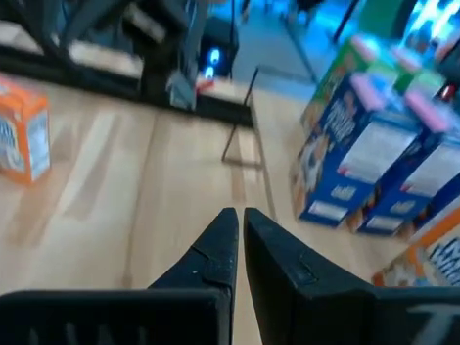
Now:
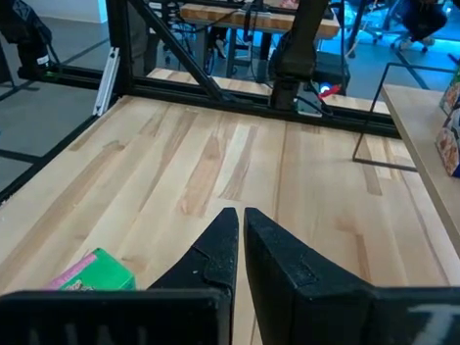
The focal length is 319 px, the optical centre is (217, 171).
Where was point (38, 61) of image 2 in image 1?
out of view
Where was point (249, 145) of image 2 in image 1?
[110, 141]
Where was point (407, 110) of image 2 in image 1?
[270, 128]
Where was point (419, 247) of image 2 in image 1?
hidden
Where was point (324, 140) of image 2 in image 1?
[195, 136]
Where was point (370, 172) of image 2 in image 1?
[237, 176]
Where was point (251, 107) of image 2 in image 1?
[116, 91]
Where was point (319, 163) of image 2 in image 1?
[187, 164]
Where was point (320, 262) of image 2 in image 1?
on the gripper
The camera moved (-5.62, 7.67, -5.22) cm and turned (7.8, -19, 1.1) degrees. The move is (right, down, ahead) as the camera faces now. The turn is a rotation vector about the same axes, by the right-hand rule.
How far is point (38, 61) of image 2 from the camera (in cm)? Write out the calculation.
Match in image 1: out of view, so can't triangulate
Estimated depth ≈ 78.2 cm
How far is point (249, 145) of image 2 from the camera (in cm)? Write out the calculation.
Match in image 1: (110, 141)
Lens distortion: small
Corrected for the turn = (110, 141) rotated by (-7.8, 19, -1.1) degrees = (220, 186)
Disparity in y = 186 - 145 = 41 px
Pixels from centre = 186 - 171 = 15 px
Depth = (focal length * move down - pixels from centre * move ahead) / disparity = (319 * 7.67 - 15 * (-5.22)) / 41 = (2446.73 - (-78.3)) / 41 = 2525.03 / 41 = 61.6 cm
